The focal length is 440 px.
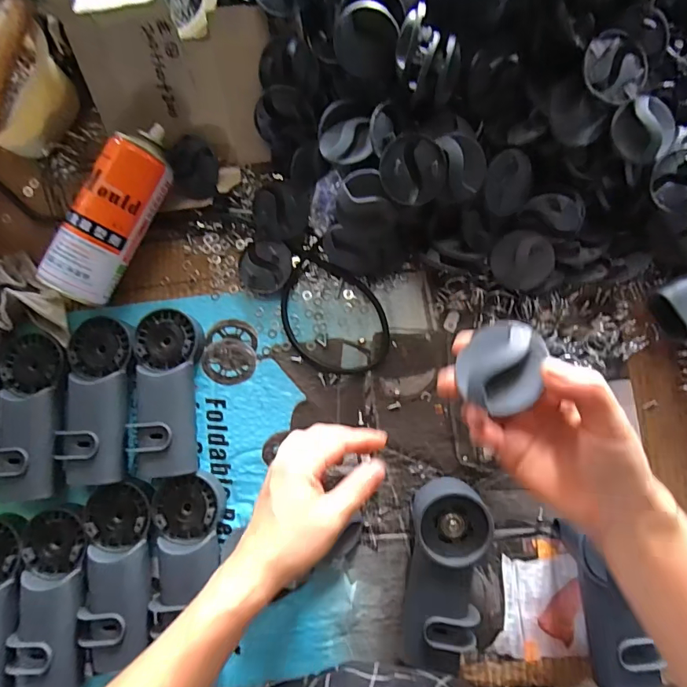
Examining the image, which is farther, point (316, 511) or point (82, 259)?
point (82, 259)

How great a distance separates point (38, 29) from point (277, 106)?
234 millimetres

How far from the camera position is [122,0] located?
36.9 cm

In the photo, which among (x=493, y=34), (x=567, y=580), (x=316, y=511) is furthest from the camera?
(x=567, y=580)

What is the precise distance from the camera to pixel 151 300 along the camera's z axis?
472 millimetres

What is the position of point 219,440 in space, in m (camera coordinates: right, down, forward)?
(-0.126, 0.099, 0.449)

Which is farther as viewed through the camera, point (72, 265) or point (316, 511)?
point (72, 265)

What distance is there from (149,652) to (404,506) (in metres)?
0.249

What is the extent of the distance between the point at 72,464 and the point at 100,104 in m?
0.353

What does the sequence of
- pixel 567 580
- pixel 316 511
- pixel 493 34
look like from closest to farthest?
pixel 316 511, pixel 493 34, pixel 567 580

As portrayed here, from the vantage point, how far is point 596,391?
23.9 centimetres

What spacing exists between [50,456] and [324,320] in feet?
0.974

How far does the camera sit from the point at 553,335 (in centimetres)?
42.4

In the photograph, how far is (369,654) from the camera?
0.421 meters

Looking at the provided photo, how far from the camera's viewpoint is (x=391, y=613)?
0.424 meters

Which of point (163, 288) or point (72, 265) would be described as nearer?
point (72, 265)

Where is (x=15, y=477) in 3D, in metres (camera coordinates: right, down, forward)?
(-0.310, 0.127, 0.415)

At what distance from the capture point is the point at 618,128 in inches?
15.05

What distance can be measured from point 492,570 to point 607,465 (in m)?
0.234

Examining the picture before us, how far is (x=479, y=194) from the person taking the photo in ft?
1.294

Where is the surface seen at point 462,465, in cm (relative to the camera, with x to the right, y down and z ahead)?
(11.9, 12.2, 43.8)

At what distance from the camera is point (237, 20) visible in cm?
40.1

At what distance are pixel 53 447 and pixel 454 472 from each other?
1.294ft
